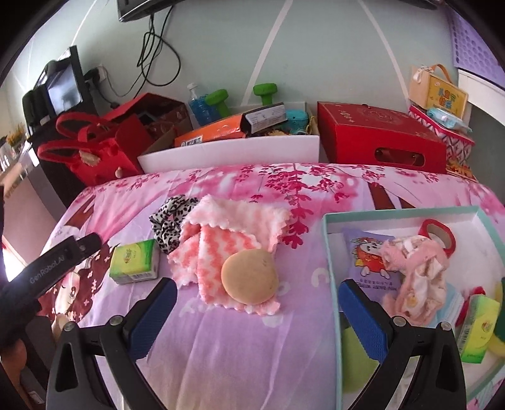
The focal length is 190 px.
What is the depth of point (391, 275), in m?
0.139
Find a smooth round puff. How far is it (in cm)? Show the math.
Position in the image: (249, 276)
Opposite edges: (243, 250), (255, 305)
Apparent span = √((255 - 243)² + (305 - 250)²) = 56 px
Actual span ≈ 5.0 cm
Distance = focal length · actual span / apparent span = 190 · 5.0 / 56 = 17.0 cm
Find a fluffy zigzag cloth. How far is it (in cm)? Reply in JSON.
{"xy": [227, 233], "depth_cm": 19.6}
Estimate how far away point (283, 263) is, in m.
0.196
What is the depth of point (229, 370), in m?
0.126
